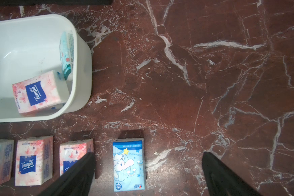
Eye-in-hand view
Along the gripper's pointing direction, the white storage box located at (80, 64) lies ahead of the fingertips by 12.4 centimeters.
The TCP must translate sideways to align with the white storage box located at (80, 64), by 11.4 centimeters to the left.
